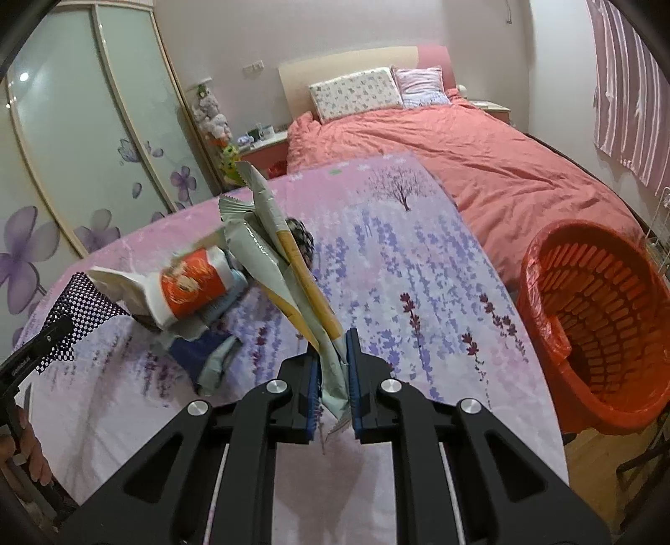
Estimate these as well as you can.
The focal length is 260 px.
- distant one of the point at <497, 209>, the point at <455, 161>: the point at <455, 161>
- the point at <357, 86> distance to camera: 156 cm
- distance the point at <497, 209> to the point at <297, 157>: 104 cm
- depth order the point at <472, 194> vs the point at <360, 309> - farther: the point at <472, 194>
